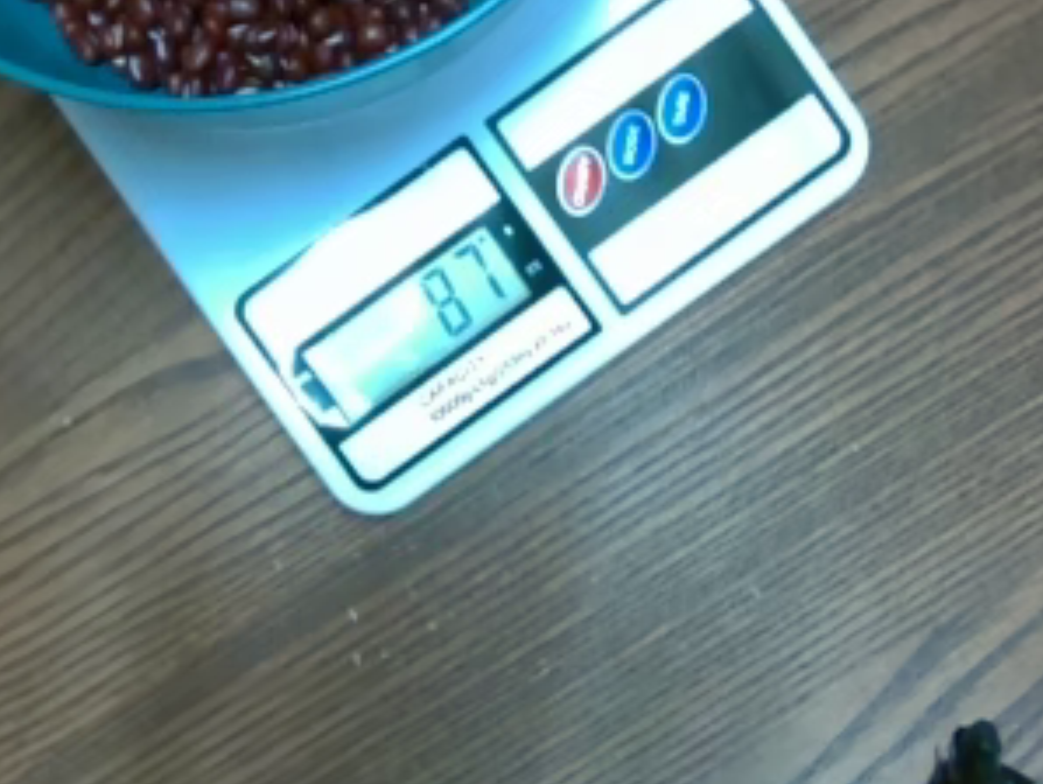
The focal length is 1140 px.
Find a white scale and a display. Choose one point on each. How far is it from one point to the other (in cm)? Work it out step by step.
White scale: pixel (435, 232), depth: about 26.6 cm
Display: pixel (467, 292), depth: about 26.7 cm
Gap across the image: about 1.6 cm
Depth gap = 26.7 - 26.6 = 0.1 cm
Distance = sqrt(gap across the image^2 + depth gap^2) = sqrt(1.6^2 + 0.1^2) = 1.6 cm
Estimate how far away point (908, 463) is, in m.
0.28
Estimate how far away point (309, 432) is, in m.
0.27
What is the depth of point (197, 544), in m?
0.29
